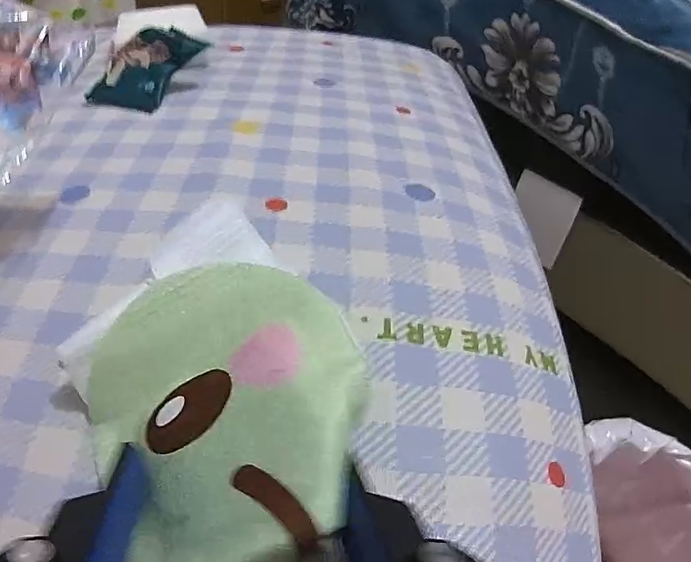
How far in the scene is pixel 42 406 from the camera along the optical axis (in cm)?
12.6

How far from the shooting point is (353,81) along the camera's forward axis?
0.335m

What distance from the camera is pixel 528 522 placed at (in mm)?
128

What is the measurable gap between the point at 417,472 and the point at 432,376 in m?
0.035

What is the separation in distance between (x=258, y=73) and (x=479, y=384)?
266 mm

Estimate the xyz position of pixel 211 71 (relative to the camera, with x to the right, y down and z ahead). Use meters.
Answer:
(-0.088, -0.151, 0.323)

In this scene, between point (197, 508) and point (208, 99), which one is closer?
point (197, 508)

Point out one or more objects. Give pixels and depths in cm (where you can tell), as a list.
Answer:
- white tissue (213, 242): 18.8 cm
- dark snack packet (149, 65): 27.5 cm
- pink-lined bin (663, 515)

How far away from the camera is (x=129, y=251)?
17.9 cm

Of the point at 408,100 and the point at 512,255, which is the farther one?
the point at 408,100

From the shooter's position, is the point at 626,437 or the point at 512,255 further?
the point at 626,437

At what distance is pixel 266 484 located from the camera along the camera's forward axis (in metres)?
0.101

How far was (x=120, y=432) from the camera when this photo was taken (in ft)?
0.386

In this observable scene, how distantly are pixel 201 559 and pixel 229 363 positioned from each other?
0.161 feet

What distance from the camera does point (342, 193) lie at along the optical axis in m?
0.226

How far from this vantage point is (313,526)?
0.095 metres

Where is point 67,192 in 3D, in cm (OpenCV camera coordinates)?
(-12.7, -4.5, 20.3)

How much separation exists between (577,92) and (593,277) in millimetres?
228
